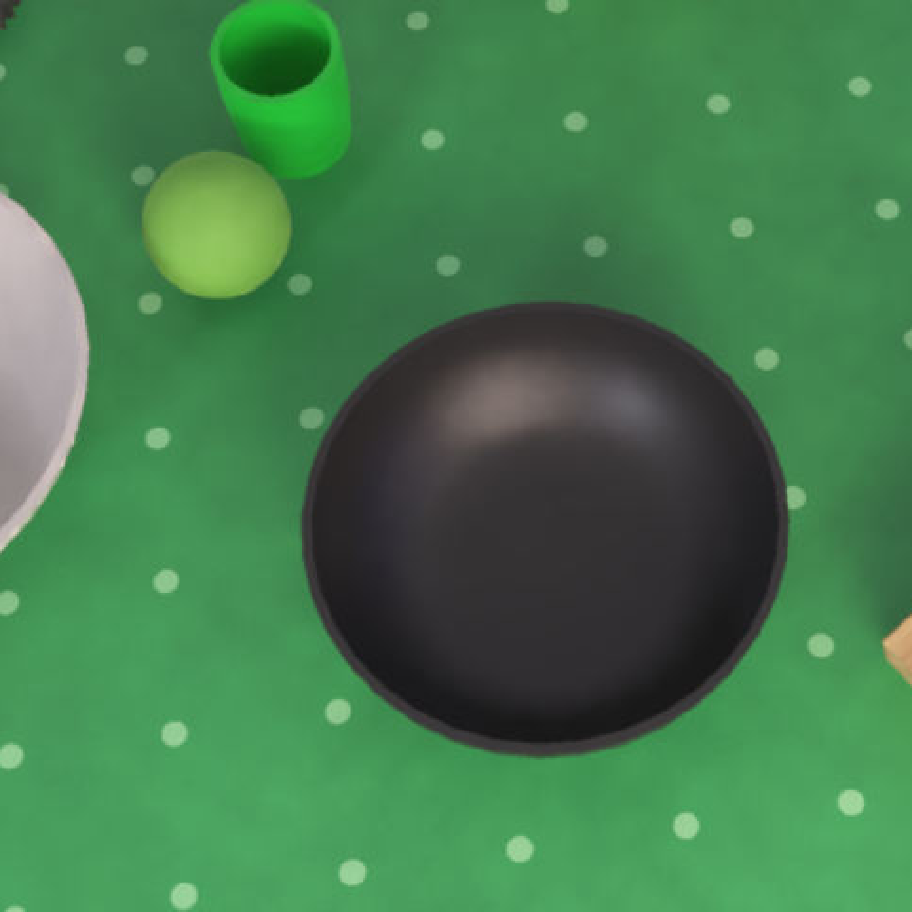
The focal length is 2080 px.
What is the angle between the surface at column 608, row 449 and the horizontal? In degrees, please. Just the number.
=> 32
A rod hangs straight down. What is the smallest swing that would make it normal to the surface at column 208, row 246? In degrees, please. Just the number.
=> 47
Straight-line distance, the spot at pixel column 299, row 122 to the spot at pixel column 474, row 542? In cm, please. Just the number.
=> 14.5
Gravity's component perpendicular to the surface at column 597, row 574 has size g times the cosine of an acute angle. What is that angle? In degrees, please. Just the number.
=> 0
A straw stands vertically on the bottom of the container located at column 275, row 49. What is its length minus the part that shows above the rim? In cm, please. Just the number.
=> 4.5
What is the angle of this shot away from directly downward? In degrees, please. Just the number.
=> 24
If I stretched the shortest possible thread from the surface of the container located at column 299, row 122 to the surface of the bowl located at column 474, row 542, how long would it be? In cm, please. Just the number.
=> 9.0
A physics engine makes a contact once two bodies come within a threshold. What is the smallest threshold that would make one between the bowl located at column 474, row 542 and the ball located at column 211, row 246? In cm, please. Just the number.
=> 6.1
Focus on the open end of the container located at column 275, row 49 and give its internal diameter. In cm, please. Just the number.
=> 3.5
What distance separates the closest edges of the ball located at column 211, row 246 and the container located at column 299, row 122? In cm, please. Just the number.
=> 1.0
